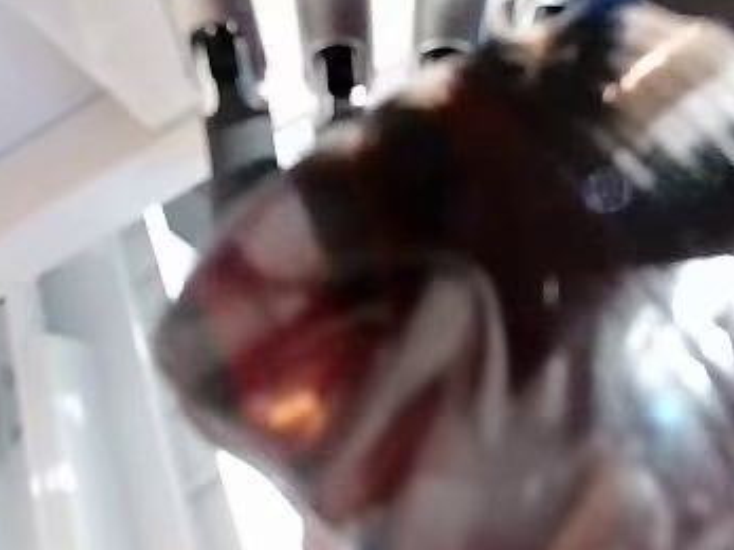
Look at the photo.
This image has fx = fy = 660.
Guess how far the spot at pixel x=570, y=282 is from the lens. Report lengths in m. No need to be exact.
0.07 m.

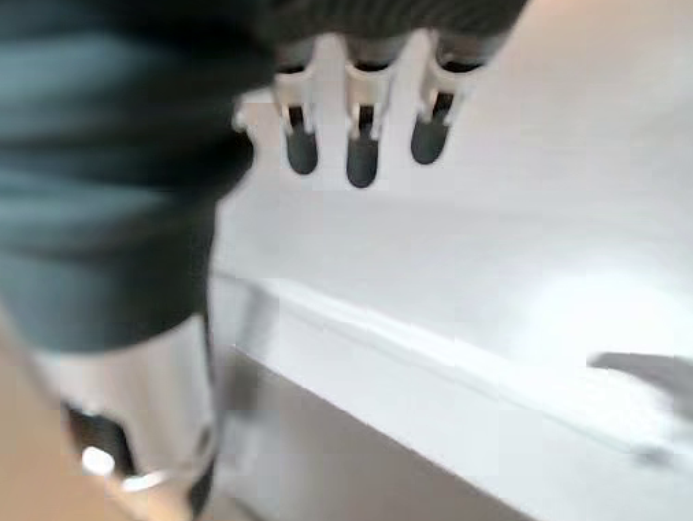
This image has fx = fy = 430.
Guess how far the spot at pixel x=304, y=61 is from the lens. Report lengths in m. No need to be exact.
0.14 m.

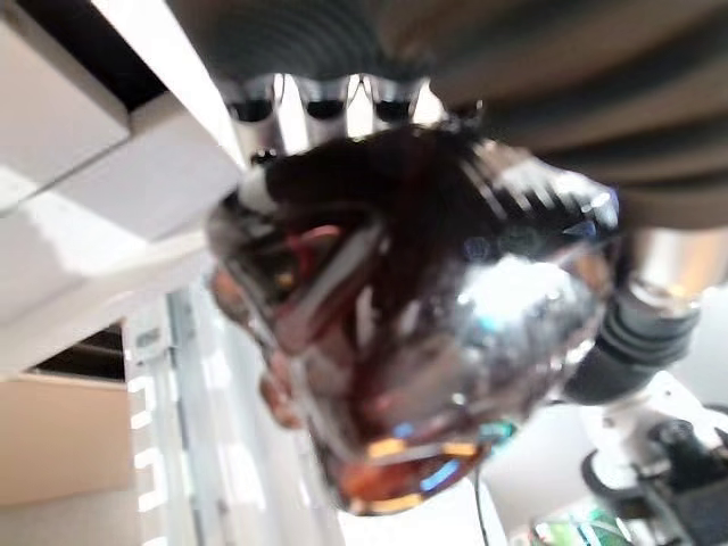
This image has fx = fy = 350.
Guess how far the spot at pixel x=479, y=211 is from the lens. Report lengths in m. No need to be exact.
0.07 m.

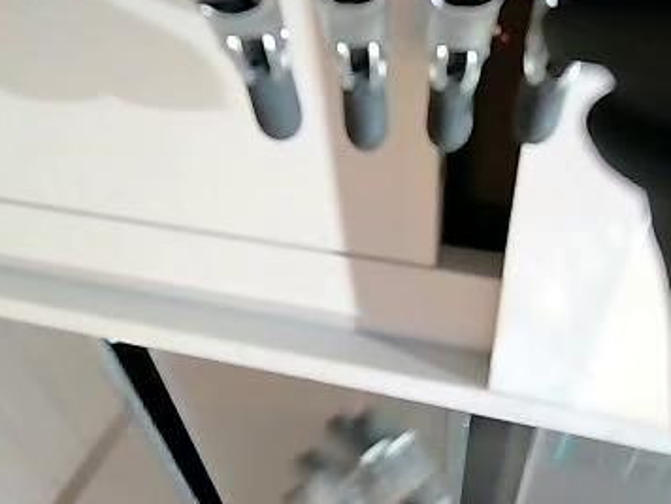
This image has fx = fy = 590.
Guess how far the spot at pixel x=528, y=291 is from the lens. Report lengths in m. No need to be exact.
0.23 m.

